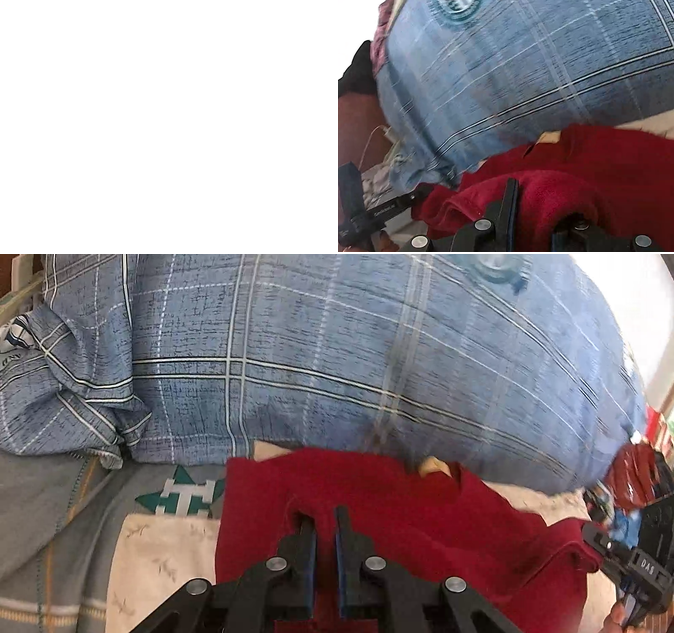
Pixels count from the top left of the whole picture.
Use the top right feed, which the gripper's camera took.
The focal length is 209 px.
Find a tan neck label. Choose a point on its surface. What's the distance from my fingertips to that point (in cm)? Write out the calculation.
Where the fingertips would meet: at (529, 187), depth ≈ 12.9 cm
Tan neck label: at (551, 137), depth ≈ 30.6 cm
Forward = object depth − fingertip depth = 30.6 − 12.9 = 17.7 cm
Right of the fingertips ≈ 3.4 cm
Down from the fingertips ≈ -2.6 cm
Distance = √(forward² + right² + down²) = √(17.7² + 3.4² + (-2.6)²) = 18.2 cm
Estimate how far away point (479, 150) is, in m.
0.416
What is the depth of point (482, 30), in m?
0.290
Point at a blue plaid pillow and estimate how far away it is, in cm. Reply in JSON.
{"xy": [575, 33], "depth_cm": 22.9}
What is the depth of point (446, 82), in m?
0.379
